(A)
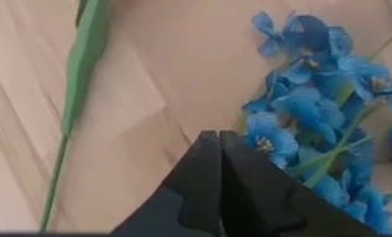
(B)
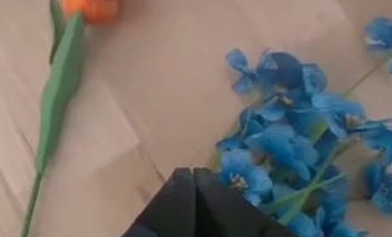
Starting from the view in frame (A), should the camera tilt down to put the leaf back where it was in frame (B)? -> No.
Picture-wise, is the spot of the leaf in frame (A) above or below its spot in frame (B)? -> Above.
